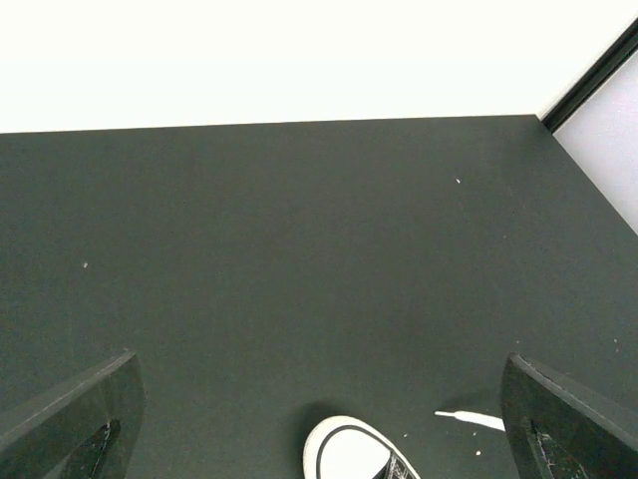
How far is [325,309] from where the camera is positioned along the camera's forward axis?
428 mm

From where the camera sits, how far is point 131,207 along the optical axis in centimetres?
43.1

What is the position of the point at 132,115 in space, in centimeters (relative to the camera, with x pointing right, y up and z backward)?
(-23.2, 15.8, -47.8)

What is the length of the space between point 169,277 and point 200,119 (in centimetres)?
23.3

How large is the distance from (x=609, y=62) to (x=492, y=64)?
25.9 centimetres

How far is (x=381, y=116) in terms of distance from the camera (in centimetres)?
63.4

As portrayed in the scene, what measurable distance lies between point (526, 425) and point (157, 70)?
48.7 cm

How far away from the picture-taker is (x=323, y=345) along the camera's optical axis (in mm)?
405

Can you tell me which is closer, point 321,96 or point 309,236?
point 309,236

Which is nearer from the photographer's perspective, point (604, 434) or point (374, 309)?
point (604, 434)

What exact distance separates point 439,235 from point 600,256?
28.7 cm

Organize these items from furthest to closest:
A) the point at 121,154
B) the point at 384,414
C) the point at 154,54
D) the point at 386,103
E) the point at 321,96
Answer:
the point at 386,103, the point at 321,96, the point at 121,154, the point at 154,54, the point at 384,414

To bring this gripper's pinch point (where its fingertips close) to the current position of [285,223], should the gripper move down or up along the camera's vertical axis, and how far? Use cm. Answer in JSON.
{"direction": "up", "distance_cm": 5.7}

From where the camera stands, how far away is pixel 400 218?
532 millimetres

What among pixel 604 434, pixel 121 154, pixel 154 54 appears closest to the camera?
pixel 604 434

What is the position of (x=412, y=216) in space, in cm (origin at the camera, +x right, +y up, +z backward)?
(12.8, 3.7, -54.0)

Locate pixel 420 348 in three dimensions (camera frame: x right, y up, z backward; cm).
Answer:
(11.2, -11.8, -43.3)

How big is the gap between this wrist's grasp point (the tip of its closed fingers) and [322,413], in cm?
30.1

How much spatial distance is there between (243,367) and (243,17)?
1.219 feet

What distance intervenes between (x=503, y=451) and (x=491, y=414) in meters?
0.035

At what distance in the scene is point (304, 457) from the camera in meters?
0.327

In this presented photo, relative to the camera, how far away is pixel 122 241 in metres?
0.406

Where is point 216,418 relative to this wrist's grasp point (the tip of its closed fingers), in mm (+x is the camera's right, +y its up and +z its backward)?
(-91, -122, -246)

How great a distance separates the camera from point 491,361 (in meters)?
0.449

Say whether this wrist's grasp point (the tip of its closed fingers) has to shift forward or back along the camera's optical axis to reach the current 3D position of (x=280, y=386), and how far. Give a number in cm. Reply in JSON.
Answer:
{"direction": "forward", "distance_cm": 27.5}

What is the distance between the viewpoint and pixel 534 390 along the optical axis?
7.9 cm
